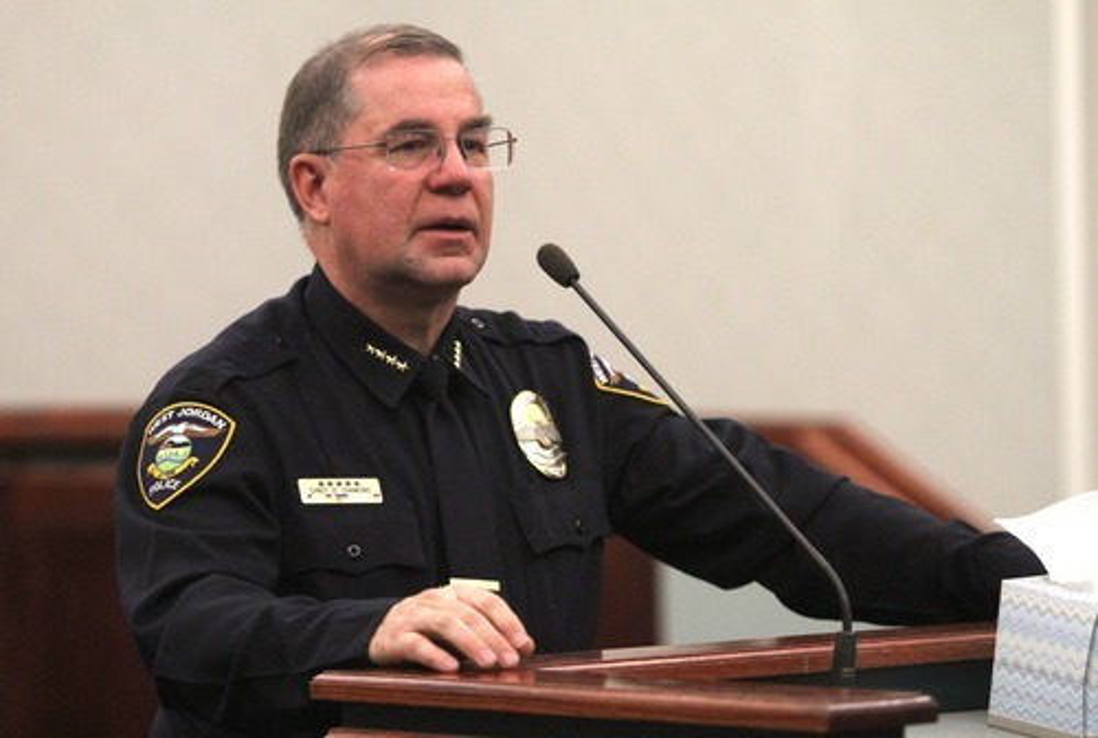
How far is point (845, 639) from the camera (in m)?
4.51
